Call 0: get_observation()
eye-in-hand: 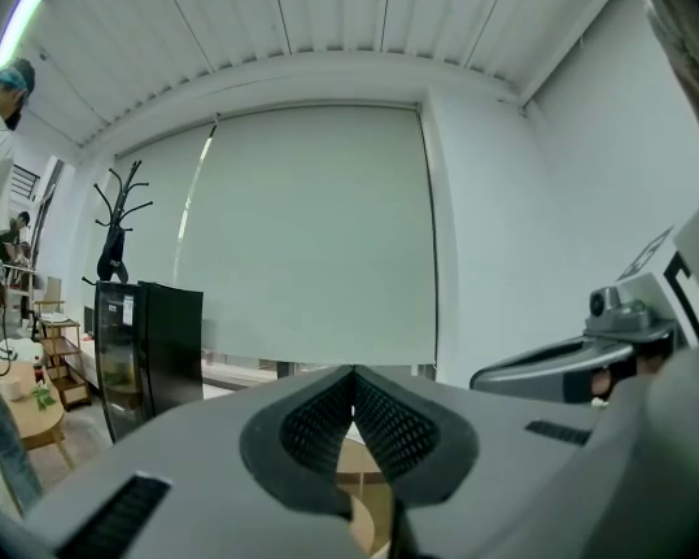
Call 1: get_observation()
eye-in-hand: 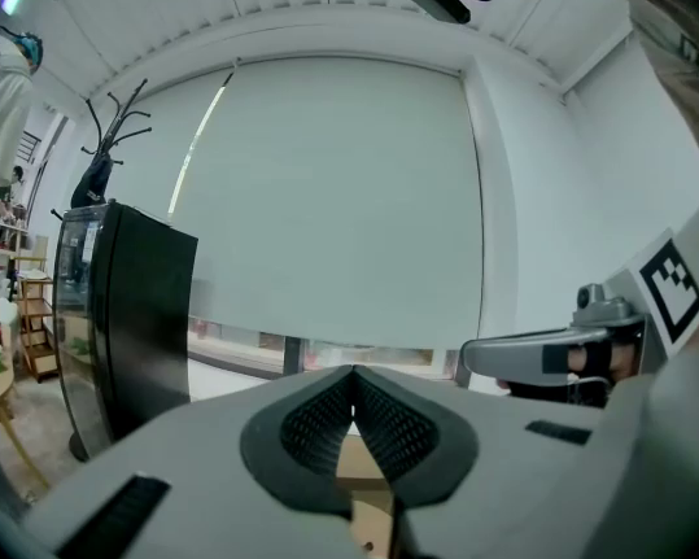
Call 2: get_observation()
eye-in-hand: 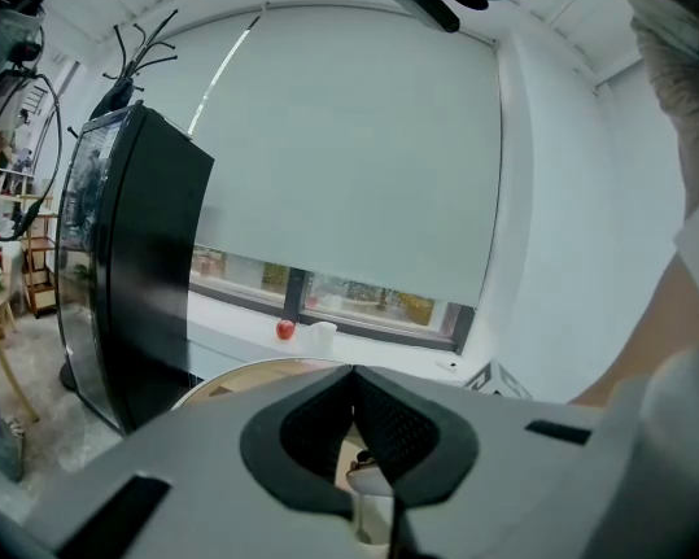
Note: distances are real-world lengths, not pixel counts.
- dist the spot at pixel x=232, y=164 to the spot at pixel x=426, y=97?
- about 1050 millimetres
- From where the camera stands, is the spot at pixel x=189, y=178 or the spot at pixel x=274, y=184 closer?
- the spot at pixel x=189, y=178
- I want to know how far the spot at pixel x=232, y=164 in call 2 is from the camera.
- about 803 millimetres
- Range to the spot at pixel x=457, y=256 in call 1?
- about 873 millimetres
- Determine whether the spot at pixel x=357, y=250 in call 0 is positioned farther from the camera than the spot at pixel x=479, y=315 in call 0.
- yes
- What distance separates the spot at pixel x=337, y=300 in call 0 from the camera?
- about 1095 millimetres
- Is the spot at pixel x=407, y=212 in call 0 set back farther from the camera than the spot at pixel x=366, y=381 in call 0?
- yes
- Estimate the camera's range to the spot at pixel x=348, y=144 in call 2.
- about 788 millimetres
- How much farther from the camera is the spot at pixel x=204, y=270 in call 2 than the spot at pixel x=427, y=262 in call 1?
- 268 millimetres
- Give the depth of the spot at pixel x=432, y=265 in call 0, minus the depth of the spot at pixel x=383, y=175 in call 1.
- 227 millimetres
